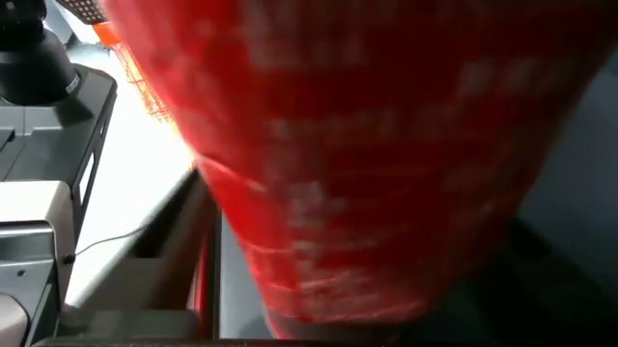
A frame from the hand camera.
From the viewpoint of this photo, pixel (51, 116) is 0.389 meters away.
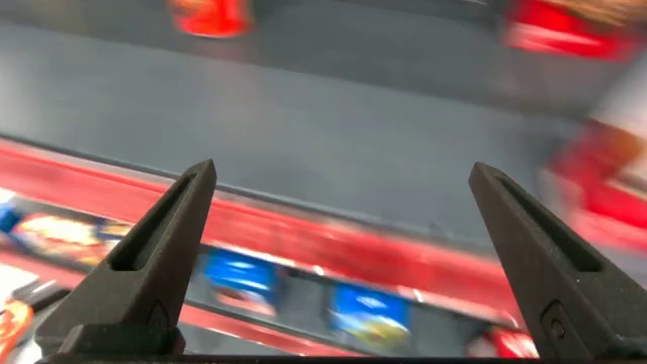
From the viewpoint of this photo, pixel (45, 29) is 0.315 meters away.
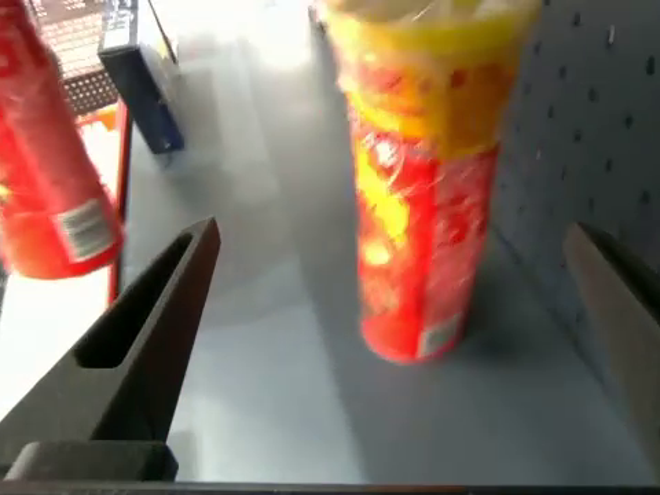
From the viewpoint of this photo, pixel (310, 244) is 0.344 meters away.
